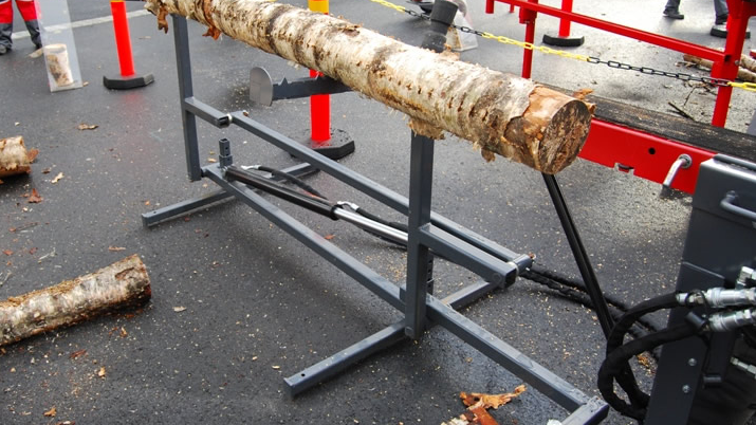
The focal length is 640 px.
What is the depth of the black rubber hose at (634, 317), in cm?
168.0
